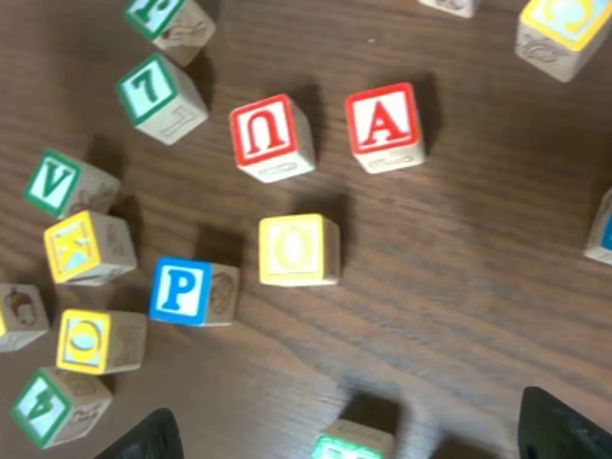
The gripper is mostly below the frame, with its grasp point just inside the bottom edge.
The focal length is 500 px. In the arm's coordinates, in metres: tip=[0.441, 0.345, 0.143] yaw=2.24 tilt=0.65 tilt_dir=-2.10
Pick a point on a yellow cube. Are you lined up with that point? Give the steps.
Yellow cube: at (300, 237)
Where the gripper would land, going straight down: (420, 388)
Gap right in the image ≈ -0.048 m
Gap up in the image ≈ 0.067 m
Image right, in the arm's axes = (cos(yaw), sin(yaw)) = (cos(2.24), sin(2.24)) = (-0.620, 0.784)
Image up, in the arm's axes = (-sin(yaw), cos(yaw)) = (-0.784, -0.620)
Move = gap right · image right + gap up · image up = -0.048 · (-0.620, 0.784) + 0.067 · (-0.784, -0.620) = (-0.023, -0.079) m
New position = tip + move = (0.441, 0.345) + (-0.023, -0.079) = (0.418, 0.266) m
Length of the move = √((-0.023)² + (-0.079)²) = 0.082 m
Lined up (within 0.02 m)? 0.082 ≥ 0.02, so no
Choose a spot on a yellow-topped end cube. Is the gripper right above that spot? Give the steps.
Yellow-topped end cube: at (87, 241)
Where the gripper would land, going straight down: (420, 388)
Gap right in the image ≈ -0.163 m
Gap up in the image ≈ 0.071 m
Image right, in the arm's axes = (cos(yaw), sin(yaw)) = (cos(2.24), sin(2.24)) = (-0.620, 0.784)
Image up, in the arm's axes = (-sin(yaw), cos(yaw)) = (-0.784, -0.620)
Move = gap right · image right + gap up · image up = -0.163 · (-0.620, 0.784) + 0.071 · (-0.784, -0.620) = (0.045, -0.172) m
New position = tip + move = (0.441, 0.345) + (0.045, -0.172) = (0.486, 0.173) m
Length of the move = √(0.045² + (-0.172)²) = 0.178 m
Lined up (within 0.02 m)? 0.178 ≥ 0.02, so no
